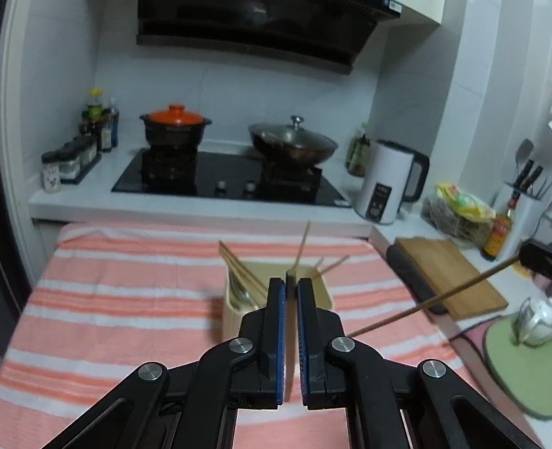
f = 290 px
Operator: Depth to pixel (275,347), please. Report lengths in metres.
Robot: 0.087 meters
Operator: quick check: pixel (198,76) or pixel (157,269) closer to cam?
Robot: pixel (157,269)
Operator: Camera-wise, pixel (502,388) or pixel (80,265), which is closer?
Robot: pixel (502,388)
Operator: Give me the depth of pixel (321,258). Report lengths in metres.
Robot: 0.753 meters
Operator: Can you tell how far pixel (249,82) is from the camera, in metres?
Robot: 1.125 meters
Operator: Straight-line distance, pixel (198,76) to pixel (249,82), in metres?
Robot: 0.218 meters
